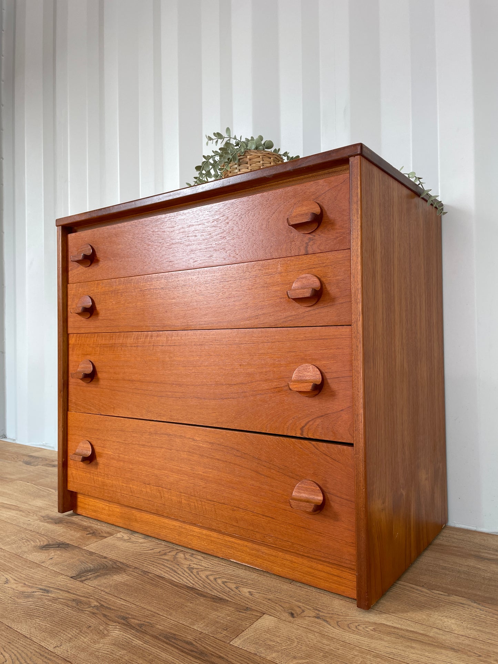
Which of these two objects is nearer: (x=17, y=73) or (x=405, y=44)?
(x=405, y=44)

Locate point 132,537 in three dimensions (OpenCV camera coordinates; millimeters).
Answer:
(-283, 501, 1158)

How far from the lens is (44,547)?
1.11m

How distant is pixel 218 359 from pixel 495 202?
2.55 ft

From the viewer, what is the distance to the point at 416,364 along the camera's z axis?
104 centimetres

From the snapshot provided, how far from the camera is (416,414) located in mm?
1036

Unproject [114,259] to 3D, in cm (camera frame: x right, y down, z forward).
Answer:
(-35, -19, 124)

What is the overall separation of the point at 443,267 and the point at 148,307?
0.75 m

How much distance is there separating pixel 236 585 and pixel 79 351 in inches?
29.2

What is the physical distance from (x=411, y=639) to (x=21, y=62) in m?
2.74

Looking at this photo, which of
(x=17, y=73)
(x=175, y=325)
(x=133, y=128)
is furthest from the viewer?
(x=17, y=73)

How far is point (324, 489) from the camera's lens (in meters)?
0.87

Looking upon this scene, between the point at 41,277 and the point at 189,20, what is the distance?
4.07 feet

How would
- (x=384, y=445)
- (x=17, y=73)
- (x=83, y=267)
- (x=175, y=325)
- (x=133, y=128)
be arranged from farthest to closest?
(x=17, y=73) > (x=133, y=128) > (x=83, y=267) > (x=175, y=325) > (x=384, y=445)

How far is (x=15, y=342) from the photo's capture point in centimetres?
231

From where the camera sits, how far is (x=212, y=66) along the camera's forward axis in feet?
5.49

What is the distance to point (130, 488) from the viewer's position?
3.88ft

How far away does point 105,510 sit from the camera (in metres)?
1.25

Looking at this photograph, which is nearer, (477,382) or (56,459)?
(477,382)

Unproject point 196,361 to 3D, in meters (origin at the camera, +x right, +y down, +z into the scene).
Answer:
(-0.12, 0.07, 1.06)

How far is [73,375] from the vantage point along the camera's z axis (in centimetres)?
131

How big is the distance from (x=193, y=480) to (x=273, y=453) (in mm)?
232
